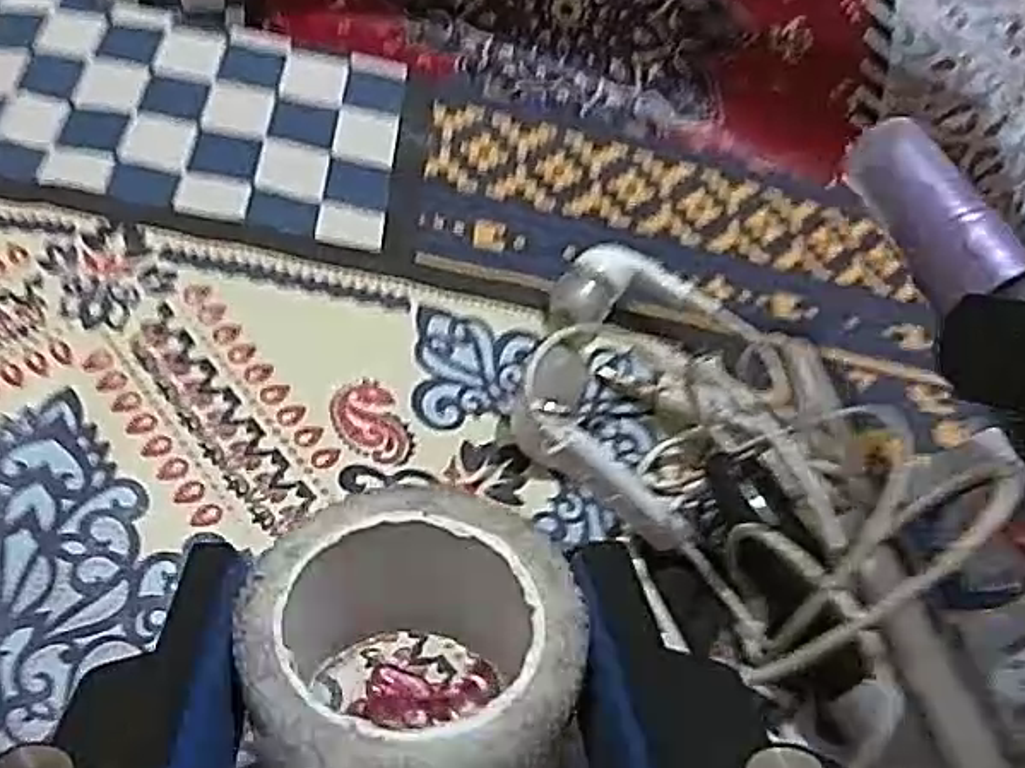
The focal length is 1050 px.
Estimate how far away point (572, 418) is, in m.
0.195
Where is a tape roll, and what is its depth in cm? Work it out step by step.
Location: (444, 563)
Endpoints: (245, 703), (587, 640)
Size in the image = √((587 - 245)² + (703 - 640)²) = 348 px
True size ≈ 3.5 cm
Distance from the camera = focal length · true size / size in the image = 1050 · 3.5 / 348 = 10.6 cm
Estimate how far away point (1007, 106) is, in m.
0.310
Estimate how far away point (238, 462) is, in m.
0.177
